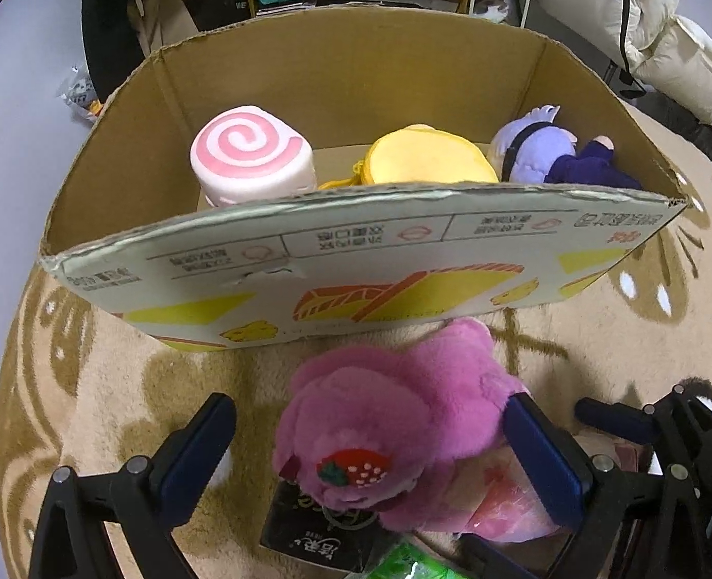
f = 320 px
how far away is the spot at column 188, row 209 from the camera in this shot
Approx. 18.0 cm.
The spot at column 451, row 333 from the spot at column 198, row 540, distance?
Approx. 16.8 cm.
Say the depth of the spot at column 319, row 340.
Approx. 16.1 cm.
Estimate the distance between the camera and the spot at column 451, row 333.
Approx. 13.5 cm.
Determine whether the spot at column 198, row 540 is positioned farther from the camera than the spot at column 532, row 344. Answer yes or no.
No.
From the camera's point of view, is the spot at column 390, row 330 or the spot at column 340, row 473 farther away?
The spot at column 390, row 330.
